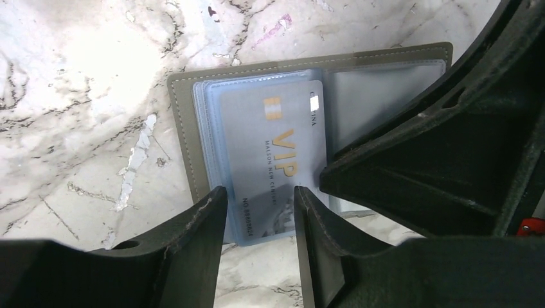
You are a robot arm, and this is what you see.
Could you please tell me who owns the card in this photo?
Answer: I'm sorry, but I can't tell from the photo who owns it.
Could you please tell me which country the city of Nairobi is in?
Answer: Nairobi is in Kenya.
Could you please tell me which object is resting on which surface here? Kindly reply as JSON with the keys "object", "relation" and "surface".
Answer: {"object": "open card holder", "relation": "on", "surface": "marbled surface"}
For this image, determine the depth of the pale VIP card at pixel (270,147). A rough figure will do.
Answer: 15cm.
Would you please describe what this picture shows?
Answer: A dark gripper reaches over an open holder with clear sleeves and a silvery card with gold-coloured details, all on a white and grey marbled surface.
